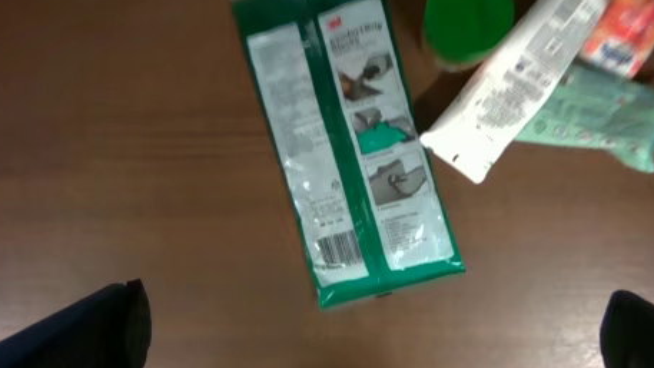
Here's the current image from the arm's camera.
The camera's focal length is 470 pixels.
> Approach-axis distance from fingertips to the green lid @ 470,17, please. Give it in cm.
Looking down the gripper's axis, the fingertips are behind the green lid @ 470,17 by 27.7 centimeters.
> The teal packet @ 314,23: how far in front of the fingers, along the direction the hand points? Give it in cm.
The axial distance from the jaws to the teal packet @ 314,23 is 35.6 centimeters.
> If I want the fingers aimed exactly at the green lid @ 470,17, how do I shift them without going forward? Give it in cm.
To aim the arm at the green lid @ 470,17, jog it 7.5 centimeters right and 1.4 centimeters up.
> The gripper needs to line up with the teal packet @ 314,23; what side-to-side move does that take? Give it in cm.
The TCP must translate sideways to align with the teal packet @ 314,23, by 4.9 centimeters left.
